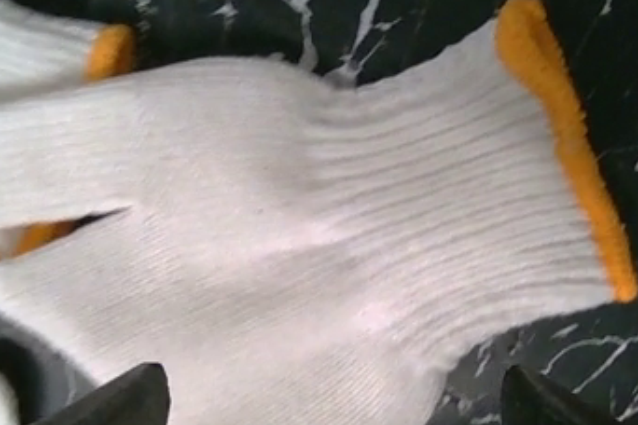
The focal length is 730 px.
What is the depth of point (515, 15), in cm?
16.5
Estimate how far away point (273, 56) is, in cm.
18.8
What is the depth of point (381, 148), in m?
0.180
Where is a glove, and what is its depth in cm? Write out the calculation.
Pixel: (305, 245)
Edges: (52, 346), (591, 158)
Size in pixels = √((591 - 52)² + (346 - 158)²) = 571 px
Physical size ≈ 14.7 cm
Depth = focal length · physical size / size in pixels = 730 · 14.7 / 571 = 18.8 cm
